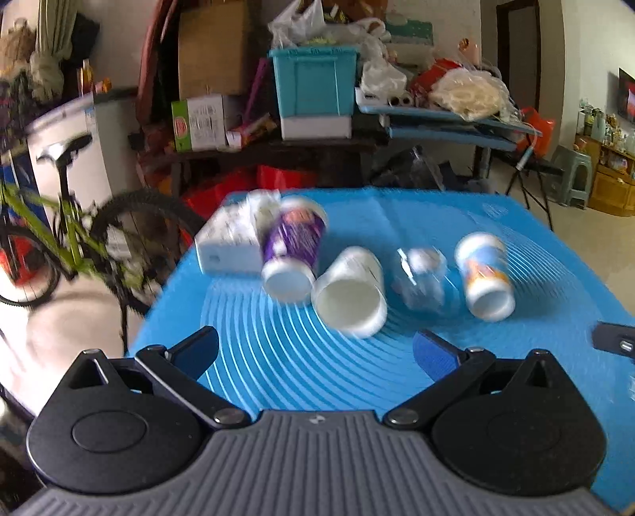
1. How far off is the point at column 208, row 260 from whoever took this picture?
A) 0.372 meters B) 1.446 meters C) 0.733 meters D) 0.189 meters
A)
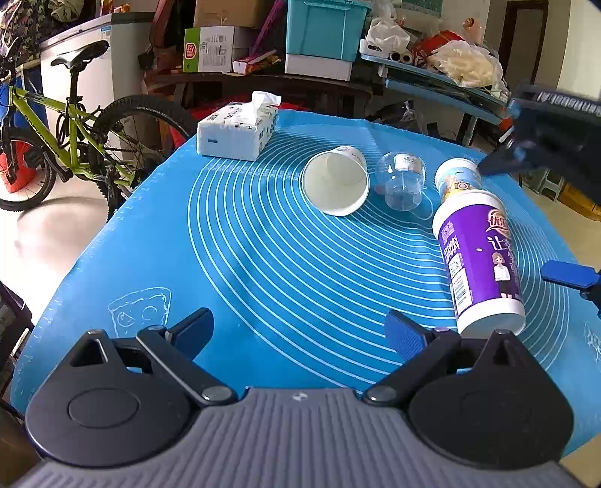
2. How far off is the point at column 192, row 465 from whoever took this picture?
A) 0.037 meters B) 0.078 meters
A)
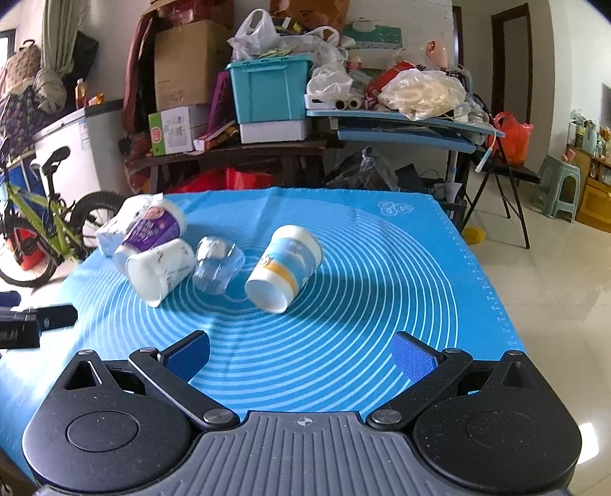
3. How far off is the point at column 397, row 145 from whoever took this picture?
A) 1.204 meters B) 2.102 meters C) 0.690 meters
A)
